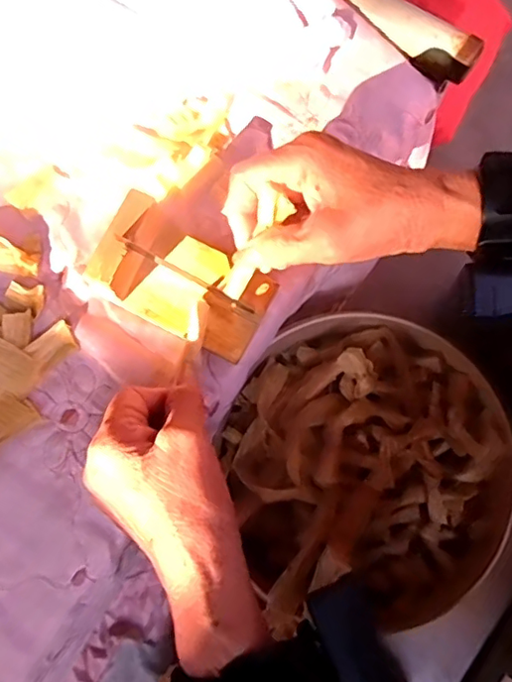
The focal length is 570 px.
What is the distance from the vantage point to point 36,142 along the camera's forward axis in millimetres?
420

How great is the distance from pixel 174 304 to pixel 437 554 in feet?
1.010

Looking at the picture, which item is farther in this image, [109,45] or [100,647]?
[100,647]

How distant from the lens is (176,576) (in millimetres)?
276

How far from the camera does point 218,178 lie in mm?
397

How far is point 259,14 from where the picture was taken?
0.412m

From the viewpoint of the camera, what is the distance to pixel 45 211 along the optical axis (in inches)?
16.10

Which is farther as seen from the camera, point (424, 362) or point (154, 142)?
point (424, 362)

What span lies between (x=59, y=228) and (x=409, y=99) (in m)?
0.268

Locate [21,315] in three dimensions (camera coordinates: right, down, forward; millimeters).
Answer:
(-161, -18, 389)

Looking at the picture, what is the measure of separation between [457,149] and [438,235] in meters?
0.542

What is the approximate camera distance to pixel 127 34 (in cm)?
43.0

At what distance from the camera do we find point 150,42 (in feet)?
1.400

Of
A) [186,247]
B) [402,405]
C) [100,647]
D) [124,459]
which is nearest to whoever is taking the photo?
[124,459]

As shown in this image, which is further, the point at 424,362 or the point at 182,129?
the point at 424,362

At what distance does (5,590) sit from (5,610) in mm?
12

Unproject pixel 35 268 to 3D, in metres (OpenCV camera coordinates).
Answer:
(-0.155, -0.051, 0.395)

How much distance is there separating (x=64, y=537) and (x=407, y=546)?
0.280m

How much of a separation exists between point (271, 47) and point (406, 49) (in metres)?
0.098

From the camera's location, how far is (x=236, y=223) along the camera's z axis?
332 millimetres

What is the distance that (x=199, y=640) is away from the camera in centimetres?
26.2

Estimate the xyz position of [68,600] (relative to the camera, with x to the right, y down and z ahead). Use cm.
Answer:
(-11.8, 16.3, 36.4)

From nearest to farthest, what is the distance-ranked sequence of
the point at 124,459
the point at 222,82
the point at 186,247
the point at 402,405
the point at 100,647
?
1. the point at 124,459
2. the point at 186,247
3. the point at 222,82
4. the point at 402,405
5. the point at 100,647
